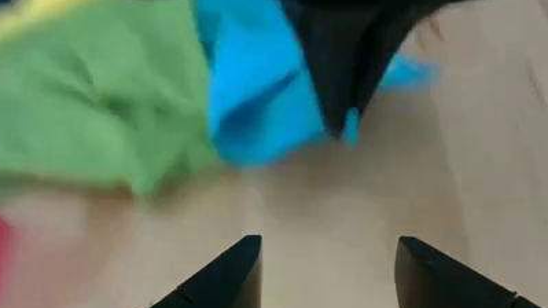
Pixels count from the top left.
Q: distance camera pixel (62, 17)
I need it in cm. Digits only.
A: 45.0
Q: Guess how far pixel (496, 266) is from the lens. I need it in cm. Digits only.
A: 24.9
Q: i need the depth for pixel (346, 4)
I need it in cm. Digits only.
A: 16.0
Q: From the camera, how far is pixel (199, 223), in cm? Digits only.
A: 32.5
Q: Pixel (177, 224) is how far from the camera, in cm? Digits only.
A: 33.0
Q: distance from camera to pixel (8, 293), in cm? Digits only.
A: 34.2
